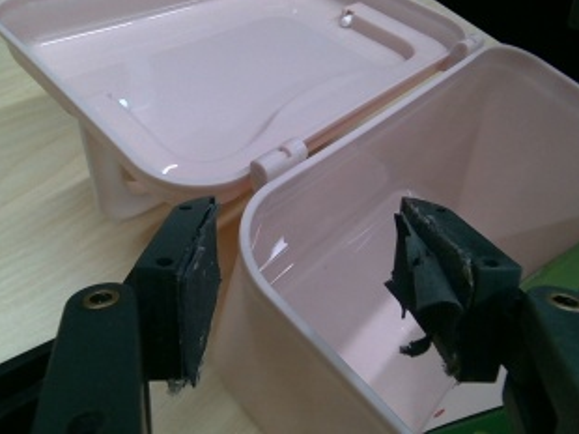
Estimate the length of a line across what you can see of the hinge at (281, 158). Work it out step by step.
Actual span: about 2.1 cm
Edges: (251, 178), (303, 144)
Span in the image = sqrt((303 - 251)^2 + (178 - 144)^2) = 62 px
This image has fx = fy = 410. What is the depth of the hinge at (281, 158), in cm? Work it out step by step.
Depth = focal length * actual span / span in the image = 410 * 2.1 / 62 = 13.9 cm
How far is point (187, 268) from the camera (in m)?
0.075
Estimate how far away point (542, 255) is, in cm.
26.8
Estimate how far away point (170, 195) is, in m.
0.140
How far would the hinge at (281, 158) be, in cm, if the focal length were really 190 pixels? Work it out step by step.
Depth = focal length * actual span / span in the image = 190 * 2.1 / 62 = 6.4 cm
